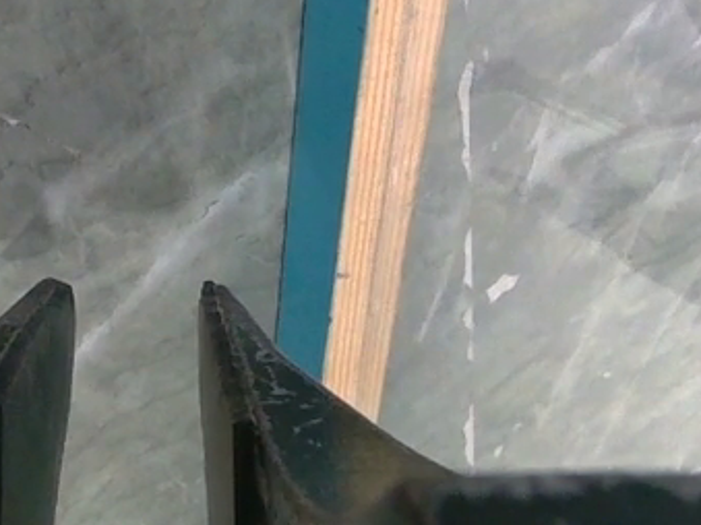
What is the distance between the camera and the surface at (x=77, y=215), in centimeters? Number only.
15.2

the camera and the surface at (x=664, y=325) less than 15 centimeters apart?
No

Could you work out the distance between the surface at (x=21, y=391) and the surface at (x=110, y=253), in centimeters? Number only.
6.7

